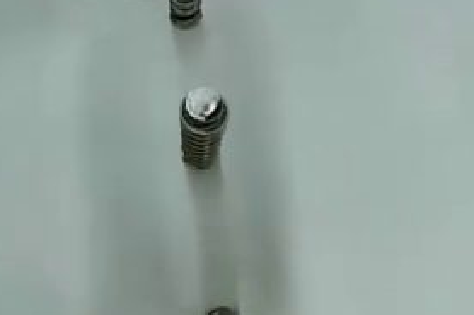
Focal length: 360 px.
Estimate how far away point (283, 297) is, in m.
0.156
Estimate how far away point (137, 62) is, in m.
0.163
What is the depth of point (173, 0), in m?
0.149
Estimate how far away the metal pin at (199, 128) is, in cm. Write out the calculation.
Actual size ≈ 1.3 cm
Opposite edges: (181, 128), (224, 128)
Size in the image = 224 − 181 = 43 px
Distance from the camera = focal length × actual size / size in the image = 360 × 1.3 / 43 = 10.9 cm
